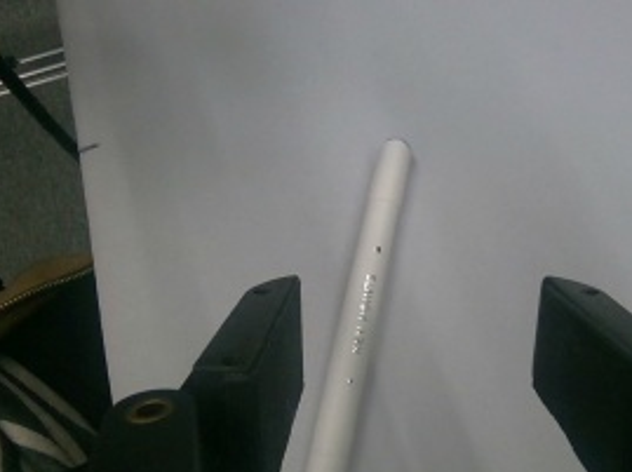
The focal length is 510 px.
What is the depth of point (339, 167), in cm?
20.8
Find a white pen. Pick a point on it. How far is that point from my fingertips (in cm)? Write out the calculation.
Where the fingertips would meet: at (406, 311), depth ≈ 11.2 cm
White pen: at (360, 341), depth ≈ 17.5 cm
Forward = object depth − fingertip depth = 17.5 − 11.2 = 6.3 cm
Right of the fingertips ≈ -1.1 cm
Down from the fingertips ≈ 1.4 cm
Straight-line distance = √(forward² + right² + down²) = √(6.3² + (-1.1)² + 1.4²) = 6.5 cm
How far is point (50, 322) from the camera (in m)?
0.28
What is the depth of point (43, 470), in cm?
23.0
